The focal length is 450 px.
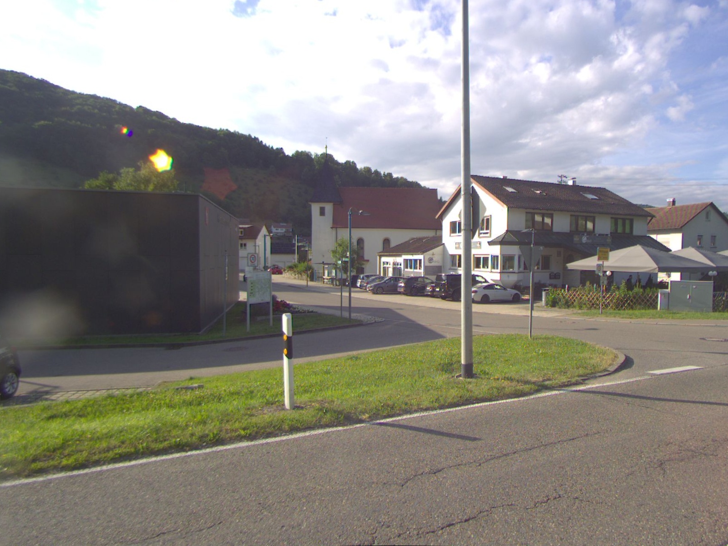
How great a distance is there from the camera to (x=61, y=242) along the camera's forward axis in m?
18.7

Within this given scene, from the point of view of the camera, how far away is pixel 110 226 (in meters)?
18.9

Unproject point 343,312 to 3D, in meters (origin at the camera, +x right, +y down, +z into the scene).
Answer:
(-0.95, 1.86, 22.08)

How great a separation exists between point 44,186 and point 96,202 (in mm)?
1836

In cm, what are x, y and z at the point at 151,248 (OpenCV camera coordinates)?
(-871, -96, 1914)

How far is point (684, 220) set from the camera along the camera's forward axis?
4526 centimetres

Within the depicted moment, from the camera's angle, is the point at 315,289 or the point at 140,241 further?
the point at 315,289

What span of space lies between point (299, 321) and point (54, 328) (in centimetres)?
957

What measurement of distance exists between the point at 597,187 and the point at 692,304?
2514 centimetres

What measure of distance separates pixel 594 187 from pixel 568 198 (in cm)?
756

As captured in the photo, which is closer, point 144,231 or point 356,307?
point 144,231

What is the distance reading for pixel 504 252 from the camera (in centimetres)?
3648

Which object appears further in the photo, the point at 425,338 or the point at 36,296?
the point at 36,296

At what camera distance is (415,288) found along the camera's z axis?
39.0 meters

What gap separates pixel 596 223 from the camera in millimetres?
37884

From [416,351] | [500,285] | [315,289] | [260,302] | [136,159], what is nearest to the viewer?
[416,351]

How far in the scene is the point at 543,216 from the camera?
37765 millimetres

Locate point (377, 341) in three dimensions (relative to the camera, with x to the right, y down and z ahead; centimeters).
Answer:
(45, 208, 1415)

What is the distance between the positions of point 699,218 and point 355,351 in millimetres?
50732

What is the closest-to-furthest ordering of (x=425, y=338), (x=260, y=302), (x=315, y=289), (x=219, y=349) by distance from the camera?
1. (x=425, y=338)
2. (x=219, y=349)
3. (x=260, y=302)
4. (x=315, y=289)

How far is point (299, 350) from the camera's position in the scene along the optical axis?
44.6 feet

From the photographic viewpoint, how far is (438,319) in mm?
18952

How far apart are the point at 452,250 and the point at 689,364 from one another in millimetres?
34662
